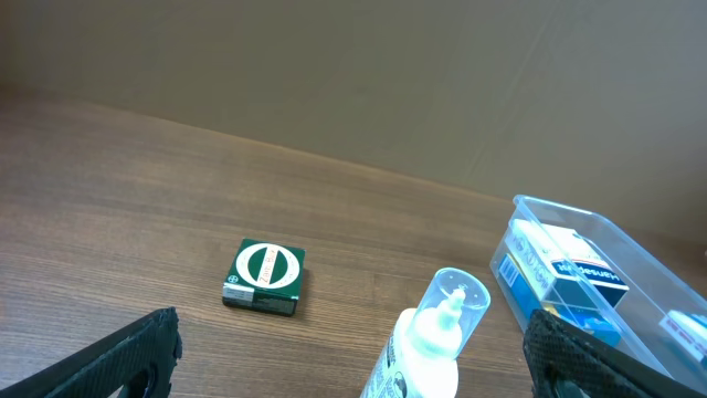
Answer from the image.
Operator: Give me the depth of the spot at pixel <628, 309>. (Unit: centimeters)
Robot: 38.9 centimeters
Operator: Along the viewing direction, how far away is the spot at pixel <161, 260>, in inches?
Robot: 12.8 inches
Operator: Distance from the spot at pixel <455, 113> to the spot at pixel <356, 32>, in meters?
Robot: 0.202 meters
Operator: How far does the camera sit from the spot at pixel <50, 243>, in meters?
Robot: 0.309 meters
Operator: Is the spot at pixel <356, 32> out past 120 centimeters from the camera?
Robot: nope
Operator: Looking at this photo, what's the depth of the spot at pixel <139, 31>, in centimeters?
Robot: 51.1 centimeters
